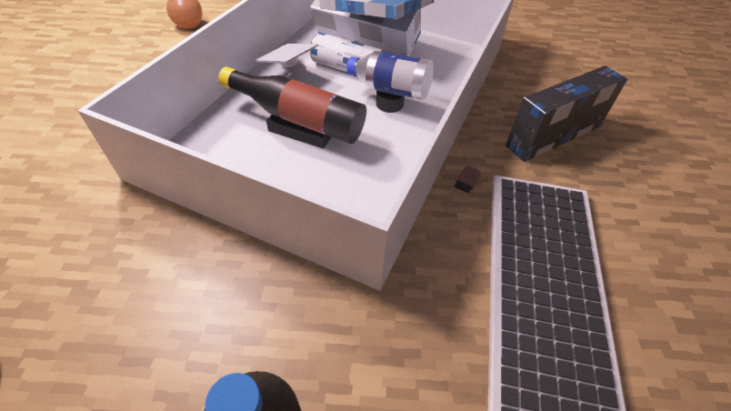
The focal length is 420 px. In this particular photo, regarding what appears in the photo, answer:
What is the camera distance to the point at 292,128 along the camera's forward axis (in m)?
0.631

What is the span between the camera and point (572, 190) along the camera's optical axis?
22.77 inches

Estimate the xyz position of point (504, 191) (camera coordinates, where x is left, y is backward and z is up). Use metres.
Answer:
(-0.191, -0.574, 0.020)

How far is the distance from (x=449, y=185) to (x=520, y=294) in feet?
0.623

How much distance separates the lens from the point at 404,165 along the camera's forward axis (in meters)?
0.621

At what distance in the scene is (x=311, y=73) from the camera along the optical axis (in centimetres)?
76.4

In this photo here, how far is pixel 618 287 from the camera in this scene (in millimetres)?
503

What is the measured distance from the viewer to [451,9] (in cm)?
81.8

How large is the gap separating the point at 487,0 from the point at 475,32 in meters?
0.066

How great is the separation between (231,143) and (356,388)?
0.405m

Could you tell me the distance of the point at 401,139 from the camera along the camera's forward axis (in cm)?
65.6

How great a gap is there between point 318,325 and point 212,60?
1.499ft

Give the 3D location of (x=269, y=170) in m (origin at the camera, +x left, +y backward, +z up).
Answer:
(0.139, -0.606, 0.051)

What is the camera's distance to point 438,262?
519 mm

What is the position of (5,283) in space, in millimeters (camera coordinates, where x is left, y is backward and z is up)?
(413, -487, -89)

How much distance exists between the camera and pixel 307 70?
0.770 metres

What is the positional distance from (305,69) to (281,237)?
1.294 ft

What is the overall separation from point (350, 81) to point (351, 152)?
0.607 feet
